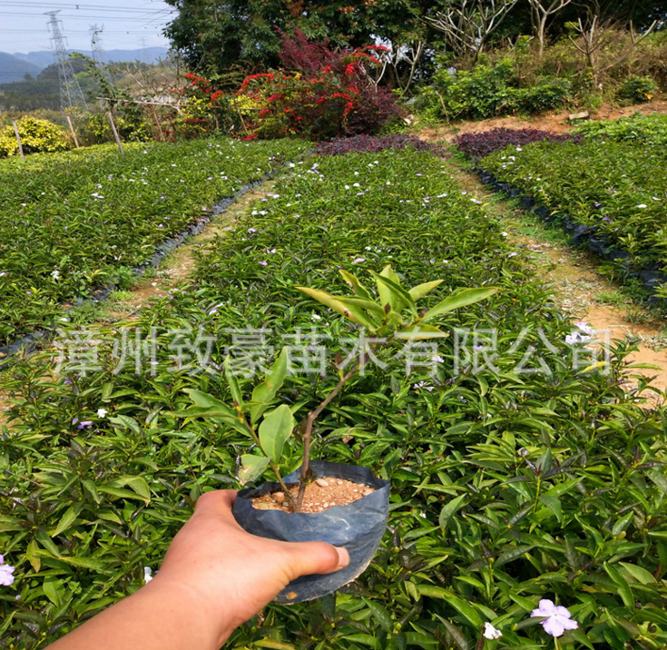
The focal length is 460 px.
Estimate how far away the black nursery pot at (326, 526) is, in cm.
82.8
